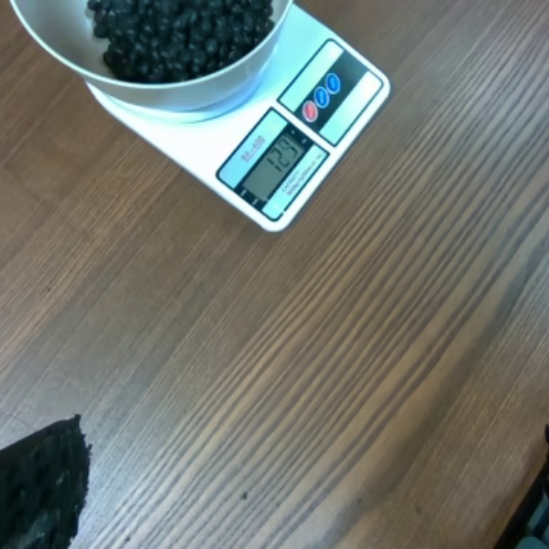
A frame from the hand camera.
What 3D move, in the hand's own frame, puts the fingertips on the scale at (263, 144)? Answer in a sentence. Relative to the jaws and in their own frame, the scale is 47 mm left, 1 mm up and 291 mm forward.
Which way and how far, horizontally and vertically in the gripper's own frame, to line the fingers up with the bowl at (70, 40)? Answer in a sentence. In the gripper frame, pointing the fingers straight at the bowl at (70, 40) calls for a shift of 163 mm left and 70 mm up.
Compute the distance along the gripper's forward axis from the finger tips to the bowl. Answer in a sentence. The forward distance from the fingertips along the tool axis to the bowl is 272 mm.
